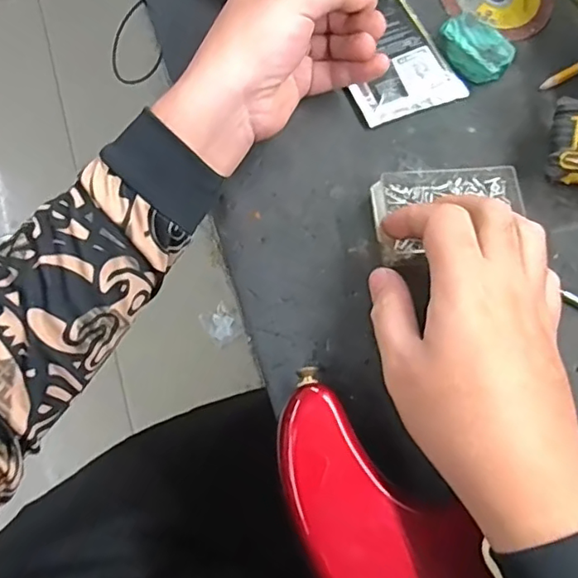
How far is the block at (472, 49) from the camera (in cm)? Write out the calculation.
Edges: (444, 21), (502, 76)
Actual size ≈ 6.0 cm
Size in pixels = √((502 - 444)² + (76 - 21)²) = 80 px
Focal length ≈ 570 px
Distance = focal length × actual size / size in pixels = 570 × 6.0 / 80 = 42.8 cm
